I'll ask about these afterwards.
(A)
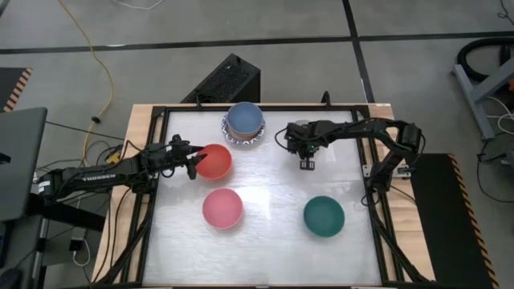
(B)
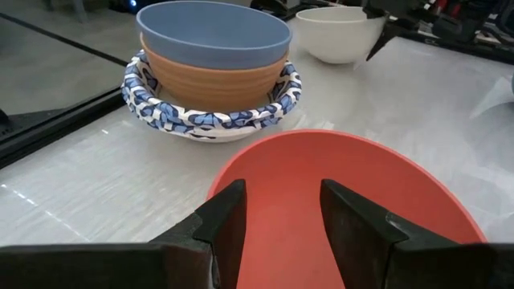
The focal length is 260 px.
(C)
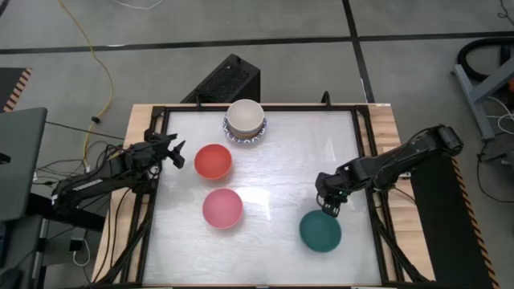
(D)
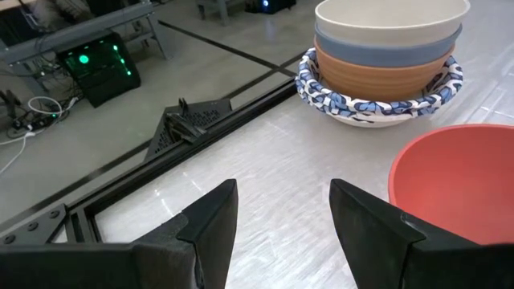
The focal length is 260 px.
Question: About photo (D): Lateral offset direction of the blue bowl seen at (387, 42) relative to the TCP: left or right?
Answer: right

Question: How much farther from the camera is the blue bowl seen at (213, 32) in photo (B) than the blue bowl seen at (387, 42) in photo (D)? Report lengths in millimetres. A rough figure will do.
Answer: 82

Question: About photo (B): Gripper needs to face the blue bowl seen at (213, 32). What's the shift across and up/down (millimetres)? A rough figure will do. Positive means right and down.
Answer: -68, -77

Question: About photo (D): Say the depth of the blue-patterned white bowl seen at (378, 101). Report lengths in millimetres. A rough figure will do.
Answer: 280

